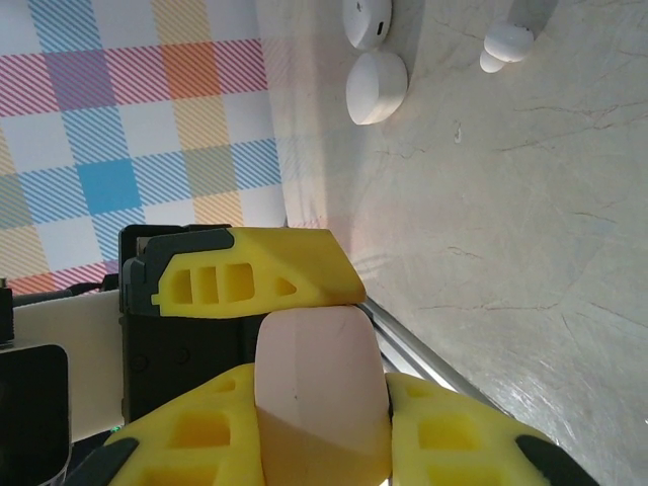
Which one is more distant from the lens: the spot at pixel [318, 76] or the spot at pixel [381, 109]? Use a full sentence. Answer: Given the spot at pixel [318, 76] and the spot at pixel [381, 109], the farther one from the lens is the spot at pixel [318, 76].
Which one is more distant from the lens: the spot at pixel [501, 28] or the spot at pixel [164, 68]? Use a full sentence. Answer: Given the spot at pixel [501, 28] and the spot at pixel [164, 68], the farther one from the lens is the spot at pixel [164, 68].
Which one is more distant from the lens: the spot at pixel [575, 29] or the spot at pixel [416, 396]? Use a full sentence. Answer: Given the spot at pixel [575, 29] and the spot at pixel [416, 396], the farther one from the lens is the spot at pixel [575, 29].
Estimate, in the real 3D scene, the distance from the spot at pixel [501, 28] to the spot at pixel [575, 29]. No need to be exact. Reply in plain English. Answer: Straight-line distance, the spot at pixel [501, 28] to the spot at pixel [575, 29]: 0.03 metres.
